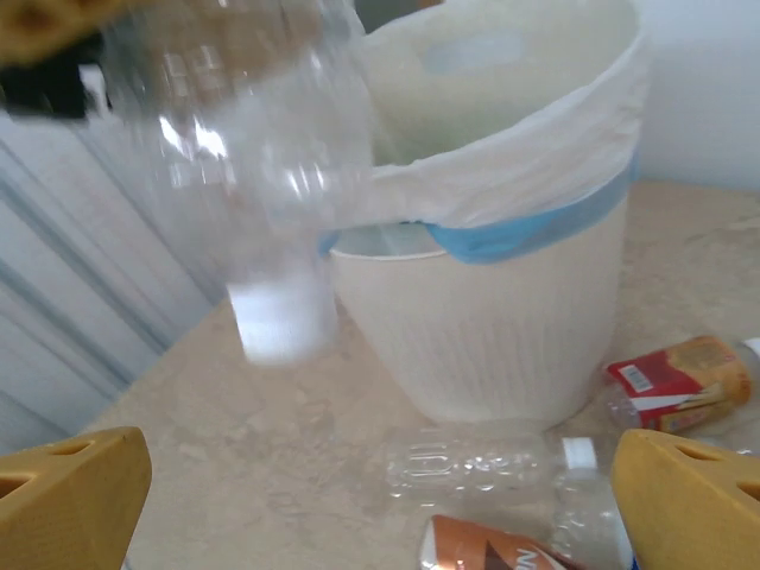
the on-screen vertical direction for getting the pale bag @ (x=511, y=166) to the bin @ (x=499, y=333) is down
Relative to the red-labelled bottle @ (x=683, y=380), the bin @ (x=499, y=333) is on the left in the image.
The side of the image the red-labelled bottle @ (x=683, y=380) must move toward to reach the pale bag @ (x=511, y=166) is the left.
